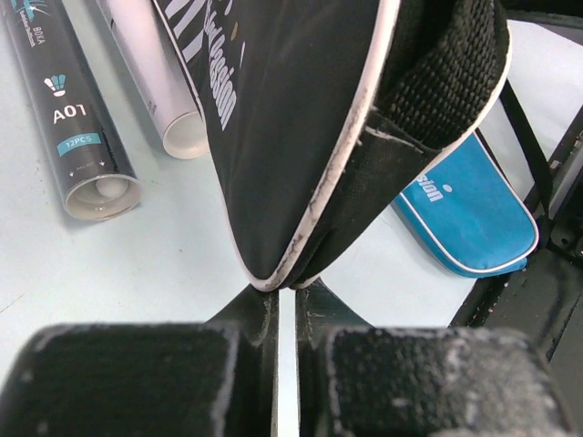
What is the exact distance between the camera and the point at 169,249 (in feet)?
1.120

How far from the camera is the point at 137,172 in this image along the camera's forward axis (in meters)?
0.379

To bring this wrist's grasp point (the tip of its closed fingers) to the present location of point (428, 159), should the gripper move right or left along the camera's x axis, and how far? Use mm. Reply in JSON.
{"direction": "right", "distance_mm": 32}

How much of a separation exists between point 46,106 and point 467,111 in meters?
0.392

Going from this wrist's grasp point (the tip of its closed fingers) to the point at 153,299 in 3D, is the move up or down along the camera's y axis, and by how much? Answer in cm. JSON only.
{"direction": "down", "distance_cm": 5.2}

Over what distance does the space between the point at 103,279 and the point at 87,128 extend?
0.140m

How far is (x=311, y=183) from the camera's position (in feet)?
0.280

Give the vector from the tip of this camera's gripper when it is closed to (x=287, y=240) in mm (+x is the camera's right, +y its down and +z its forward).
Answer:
(0, -13, -56)

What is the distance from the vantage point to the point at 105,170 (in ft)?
1.025

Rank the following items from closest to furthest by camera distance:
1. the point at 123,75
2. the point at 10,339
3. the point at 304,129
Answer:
the point at 304,129 → the point at 10,339 → the point at 123,75

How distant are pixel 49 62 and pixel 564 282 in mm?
556

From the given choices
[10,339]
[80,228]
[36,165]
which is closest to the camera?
[10,339]

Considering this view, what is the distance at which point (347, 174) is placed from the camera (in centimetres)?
7.8

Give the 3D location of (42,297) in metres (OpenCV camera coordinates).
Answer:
(-0.226, 0.068, 0.315)

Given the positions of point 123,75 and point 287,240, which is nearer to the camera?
point 287,240

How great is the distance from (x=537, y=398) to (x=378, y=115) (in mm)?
55

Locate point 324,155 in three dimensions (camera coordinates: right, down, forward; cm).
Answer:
(0.7, -1.5, 8.1)

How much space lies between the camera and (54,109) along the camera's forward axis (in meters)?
0.334

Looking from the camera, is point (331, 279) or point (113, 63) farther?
point (113, 63)

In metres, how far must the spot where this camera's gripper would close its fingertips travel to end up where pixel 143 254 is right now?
0.237

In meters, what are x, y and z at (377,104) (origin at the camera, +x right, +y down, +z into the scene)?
(0.016, -0.023, 0.070)

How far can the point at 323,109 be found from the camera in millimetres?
83

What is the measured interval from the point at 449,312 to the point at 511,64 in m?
0.372

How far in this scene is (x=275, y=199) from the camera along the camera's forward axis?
3.96 inches

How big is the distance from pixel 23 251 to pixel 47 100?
0.147m

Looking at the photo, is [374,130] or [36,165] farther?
[36,165]

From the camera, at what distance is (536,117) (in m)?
0.441
